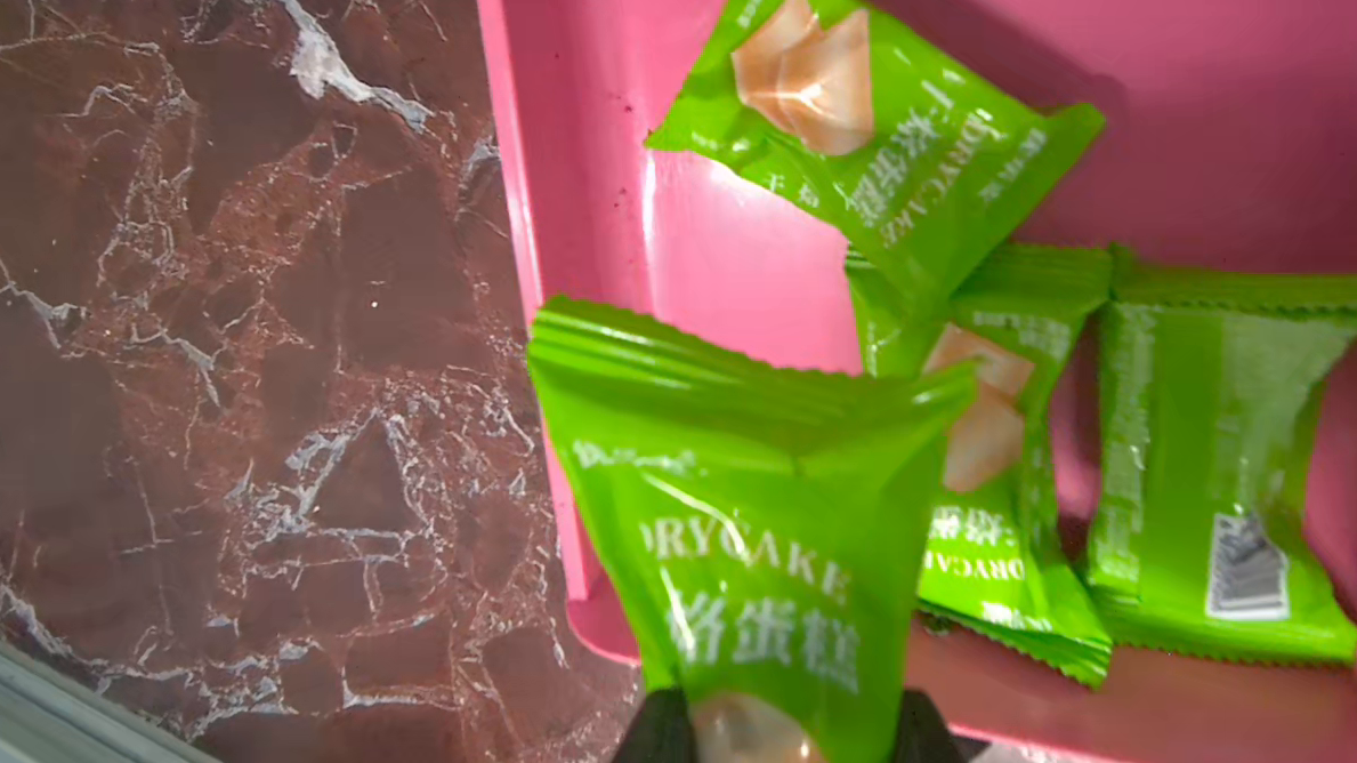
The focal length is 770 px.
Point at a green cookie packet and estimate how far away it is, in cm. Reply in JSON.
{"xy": [1224, 348], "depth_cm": 13.5}
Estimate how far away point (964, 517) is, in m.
0.158
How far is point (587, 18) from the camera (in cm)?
16.7
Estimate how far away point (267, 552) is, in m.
0.287
